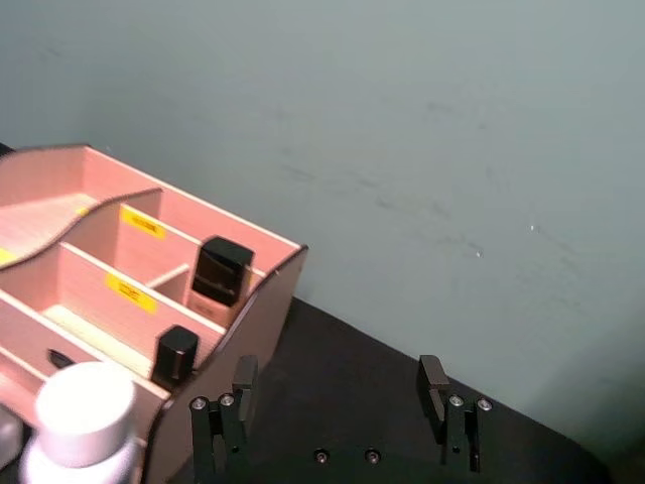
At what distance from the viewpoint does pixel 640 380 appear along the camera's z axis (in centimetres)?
42.9

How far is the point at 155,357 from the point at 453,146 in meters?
0.355

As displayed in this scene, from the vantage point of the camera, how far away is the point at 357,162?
1.556 ft

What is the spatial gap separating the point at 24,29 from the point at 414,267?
684 millimetres

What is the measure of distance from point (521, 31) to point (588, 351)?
1.138 feet

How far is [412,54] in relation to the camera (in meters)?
0.417

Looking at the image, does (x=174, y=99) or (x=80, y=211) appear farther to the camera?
(x=174, y=99)

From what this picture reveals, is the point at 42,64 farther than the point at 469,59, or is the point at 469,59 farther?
the point at 42,64

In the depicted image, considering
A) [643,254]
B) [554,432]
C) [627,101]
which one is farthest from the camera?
[554,432]

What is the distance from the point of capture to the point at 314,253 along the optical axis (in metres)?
0.531

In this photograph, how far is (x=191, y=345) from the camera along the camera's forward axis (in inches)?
9.29

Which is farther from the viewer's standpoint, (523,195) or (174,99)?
(174,99)

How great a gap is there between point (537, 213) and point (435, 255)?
117 mm

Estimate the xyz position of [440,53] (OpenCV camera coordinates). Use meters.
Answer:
(0.125, -0.195, 0.407)

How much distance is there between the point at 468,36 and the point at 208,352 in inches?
15.02

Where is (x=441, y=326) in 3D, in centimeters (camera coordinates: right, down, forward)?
(15.2, 10.5, 49.5)

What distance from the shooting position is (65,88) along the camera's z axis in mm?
610

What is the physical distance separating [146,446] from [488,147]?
0.400 metres

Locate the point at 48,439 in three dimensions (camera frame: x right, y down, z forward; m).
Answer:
(-0.106, 0.077, 0.153)

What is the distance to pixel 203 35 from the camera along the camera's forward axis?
500 millimetres

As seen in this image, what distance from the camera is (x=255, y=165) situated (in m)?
0.526

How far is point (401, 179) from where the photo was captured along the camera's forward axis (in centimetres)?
46.0

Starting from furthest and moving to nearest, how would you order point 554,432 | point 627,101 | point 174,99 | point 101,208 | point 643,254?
point 174,99 > point 554,432 > point 643,254 > point 627,101 > point 101,208
